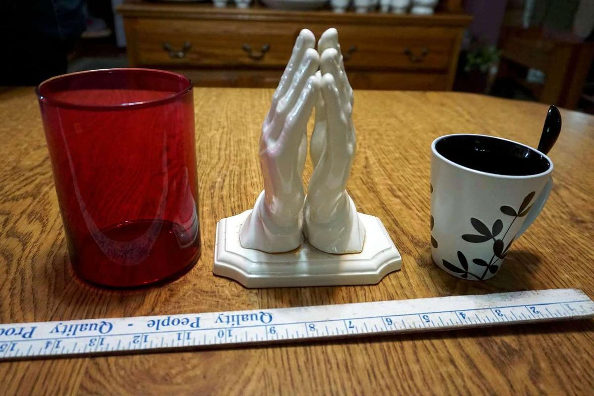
Check whether the distance from the camera to the black spoon near (550, 130) exceeds 31 in. (yes/no) Answer: no
Estimate the distance that separates the praying hands figurine near (324, 196) and the black spoon near (550, 130). Give it in inches. Answer: 7.0
The red glass tumbler near (123, 172) — depth? Give it in inches. Answer: 16.1
Check whether the distance from the camera to the white ceramic hand near (284, 155) is below 23 in. (yes/no) Answer: yes
Could you estimate how far the praying hands figurine near (324, 196) is from the camera? Give it in inches. Answer: 16.2
What depth would a depth sensor at the camera report for the white coffee mug near (483, 200)? Give it in inches. Answer: 15.9
Estimate depth: the point at (416, 312). Give it in inches. Answer: 15.5
Depth estimate for the point at (441, 213), please. Give it in inches. Answer: 17.0
